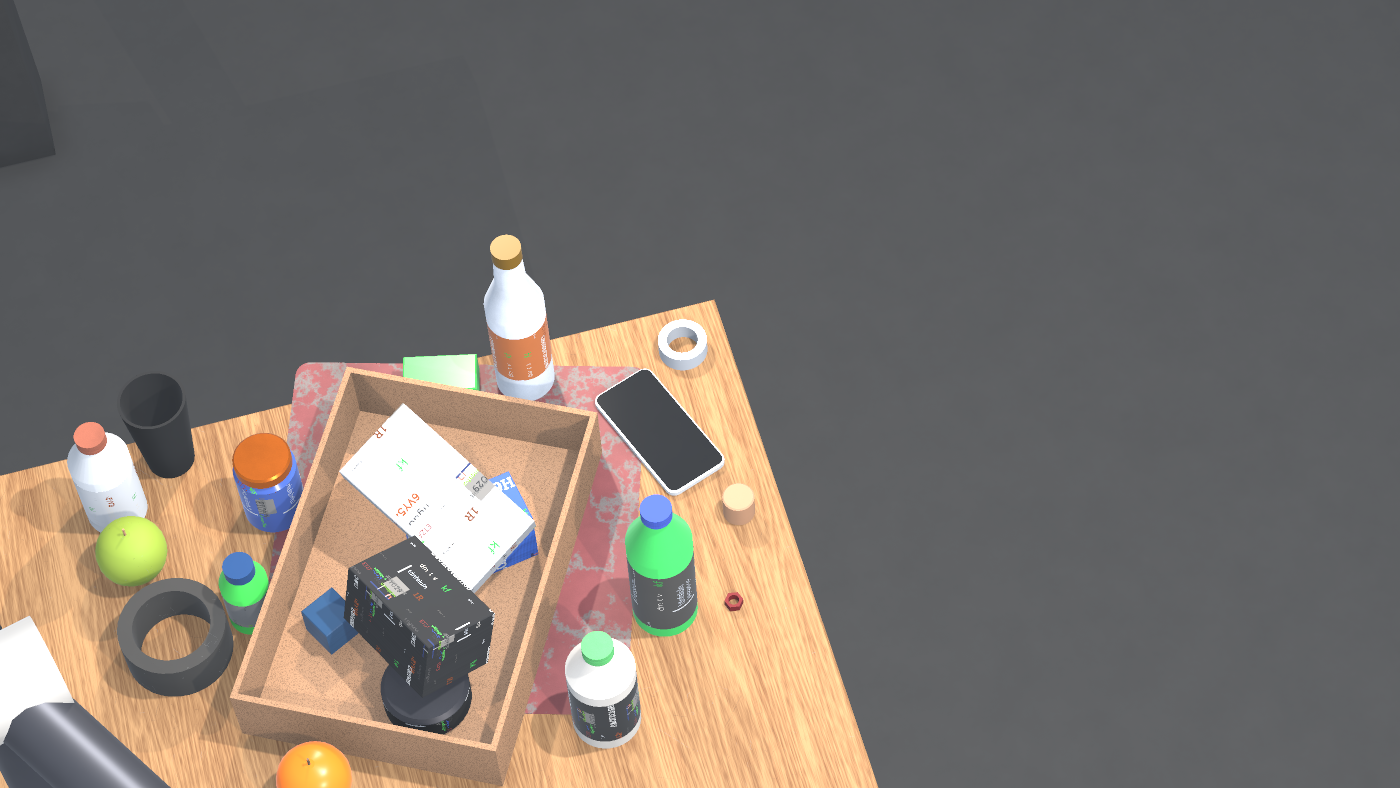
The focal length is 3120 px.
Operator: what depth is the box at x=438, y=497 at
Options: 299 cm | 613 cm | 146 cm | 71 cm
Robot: 299 cm
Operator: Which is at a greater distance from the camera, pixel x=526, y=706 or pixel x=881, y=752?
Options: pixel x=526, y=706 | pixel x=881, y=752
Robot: pixel x=881, y=752
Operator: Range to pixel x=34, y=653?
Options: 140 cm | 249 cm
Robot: 249 cm
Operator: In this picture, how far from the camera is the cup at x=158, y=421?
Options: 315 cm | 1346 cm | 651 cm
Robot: 315 cm
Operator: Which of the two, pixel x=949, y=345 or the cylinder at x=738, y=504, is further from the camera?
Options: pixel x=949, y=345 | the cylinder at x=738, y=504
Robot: pixel x=949, y=345
